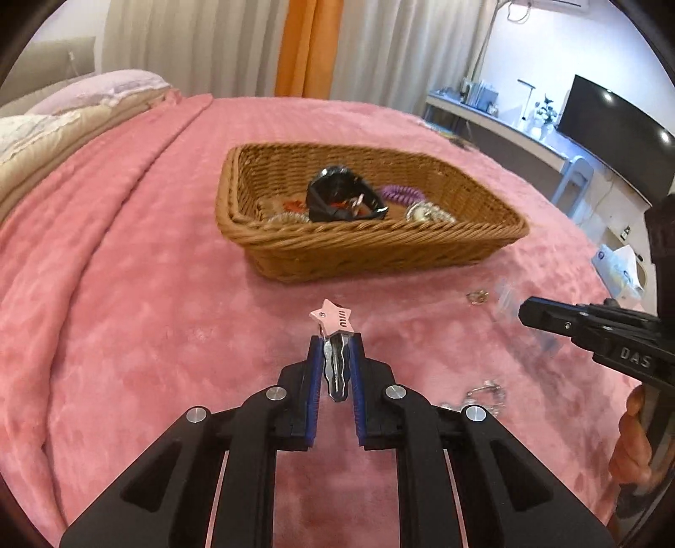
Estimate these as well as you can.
The range offset of pixel (x=283, y=65) beyond pixel (x=414, y=225) is 117 centimetres.
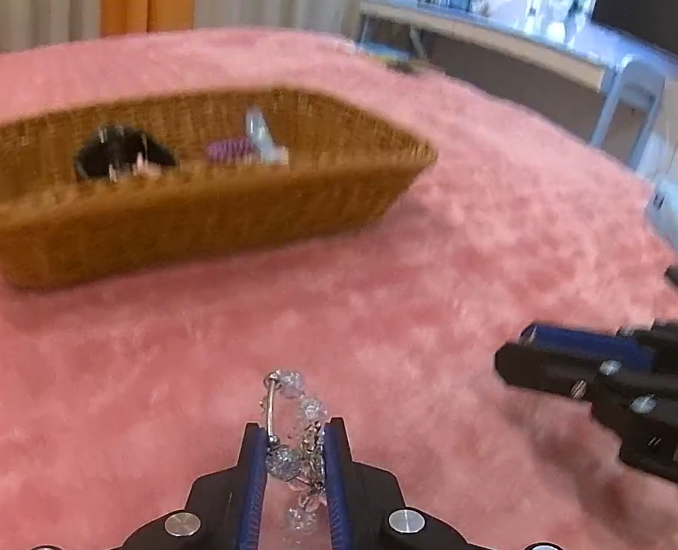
The range offset of pixel (x=634, y=38) beyond pixel (x=396, y=299) is 111 centimetres.
